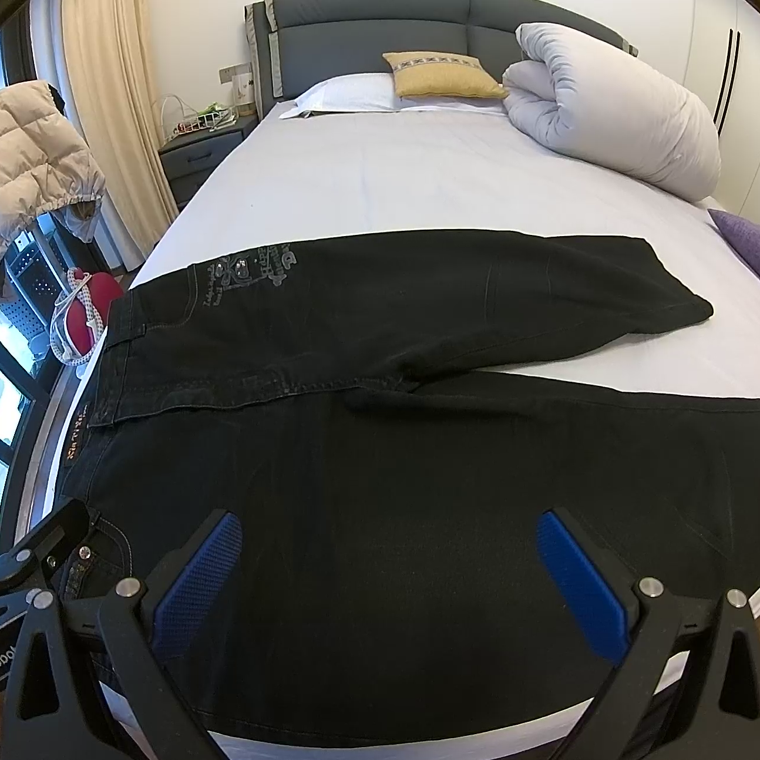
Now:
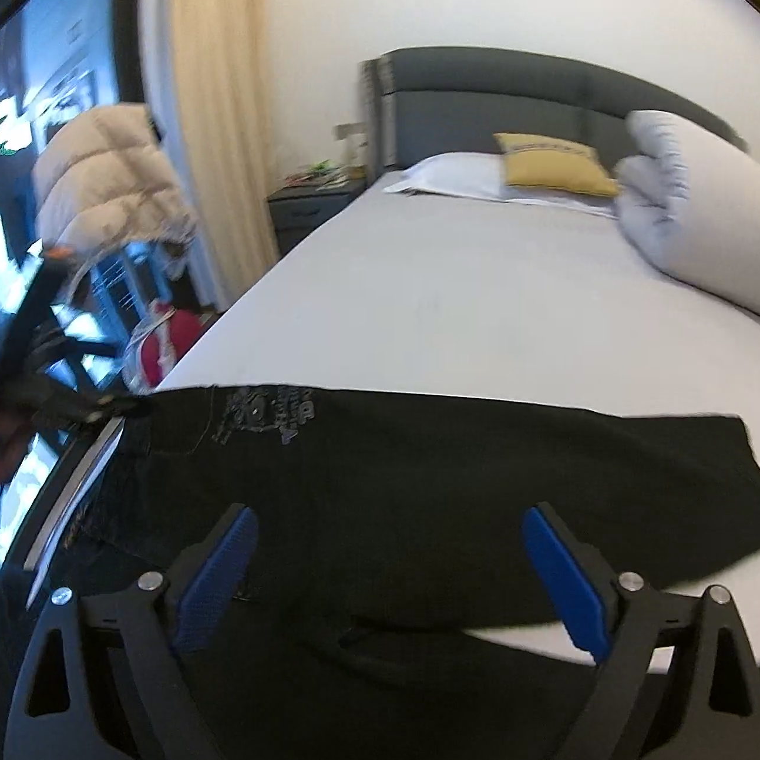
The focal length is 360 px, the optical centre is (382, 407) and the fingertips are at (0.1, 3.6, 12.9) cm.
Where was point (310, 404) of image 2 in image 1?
[290, 254]
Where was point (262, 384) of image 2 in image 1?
[240, 251]
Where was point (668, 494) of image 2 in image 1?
[599, 282]
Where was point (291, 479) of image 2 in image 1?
[293, 306]
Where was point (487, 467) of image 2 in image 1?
[455, 269]
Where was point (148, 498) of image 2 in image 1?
[156, 365]
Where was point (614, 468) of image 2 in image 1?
[552, 266]
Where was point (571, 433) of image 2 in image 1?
[510, 247]
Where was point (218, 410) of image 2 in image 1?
[203, 282]
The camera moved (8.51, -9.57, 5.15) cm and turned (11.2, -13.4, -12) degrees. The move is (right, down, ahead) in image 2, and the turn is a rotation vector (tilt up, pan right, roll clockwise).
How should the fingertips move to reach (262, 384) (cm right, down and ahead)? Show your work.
In image 1: (240, 251)
Lens distortion: too large to triangulate
Depth by eye ≈ 35.5 cm
Right of the camera ≈ -12.4 cm
Down from the camera ≈ -2.3 cm
From the fingertips = (right, down, depth) - fingertips = (-12.4, -2.3, 35.5) - (0.1, 3.6, 12.9) = (-12.5, -5.9, 22.6) cm
Between the fingers? no
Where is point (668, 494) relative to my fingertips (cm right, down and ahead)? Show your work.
In image 1: (599, 282)
Lens distortion: too large to triangulate
Depth by eye ≈ 22.5 cm
Right of the camera ≈ 24.0 cm
Down from the camera ≈ 7.3 cm
From the fingertips = (right, down, depth) - fingertips = (24.0, 7.3, 22.5) - (0.1, 3.6, 12.9) = (23.9, 3.7, 9.6) cm
Between the fingers? no
